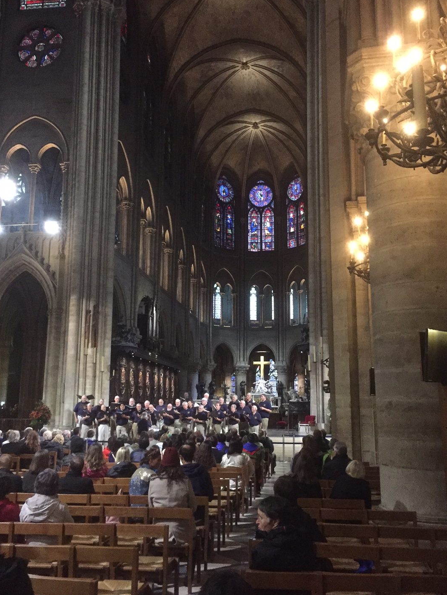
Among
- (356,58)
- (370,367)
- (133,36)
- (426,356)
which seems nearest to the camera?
(426,356)

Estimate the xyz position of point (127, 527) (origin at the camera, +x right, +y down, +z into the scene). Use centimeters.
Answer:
(-63, 152, 396)

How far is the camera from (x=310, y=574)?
8.64ft

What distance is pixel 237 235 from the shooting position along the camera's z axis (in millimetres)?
44343

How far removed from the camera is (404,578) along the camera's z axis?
8.39 feet

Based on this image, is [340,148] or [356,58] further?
[340,148]

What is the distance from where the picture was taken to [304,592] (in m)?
2.87

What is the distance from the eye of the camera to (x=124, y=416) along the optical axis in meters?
16.2

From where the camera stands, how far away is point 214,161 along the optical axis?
139ft

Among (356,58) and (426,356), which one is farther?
(356,58)

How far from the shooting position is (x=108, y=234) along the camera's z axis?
69.1ft

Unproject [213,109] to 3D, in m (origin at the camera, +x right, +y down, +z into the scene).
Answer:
(-0.62, -11.87, 37.60)

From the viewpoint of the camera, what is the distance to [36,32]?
23.3 metres

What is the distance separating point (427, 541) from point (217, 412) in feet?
42.6

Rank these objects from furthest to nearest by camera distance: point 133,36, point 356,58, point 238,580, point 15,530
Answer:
point 133,36
point 356,58
point 15,530
point 238,580

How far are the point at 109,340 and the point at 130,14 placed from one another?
51.6 ft

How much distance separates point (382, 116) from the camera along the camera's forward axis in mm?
4822

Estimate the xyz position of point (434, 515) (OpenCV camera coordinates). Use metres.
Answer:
(1.98, 2.05, 5.57)

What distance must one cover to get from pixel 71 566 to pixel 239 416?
15.0m

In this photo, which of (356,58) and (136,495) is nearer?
(136,495)

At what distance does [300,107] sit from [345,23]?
25.4 meters

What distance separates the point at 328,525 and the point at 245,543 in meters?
3.07

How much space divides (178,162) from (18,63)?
12.4 metres
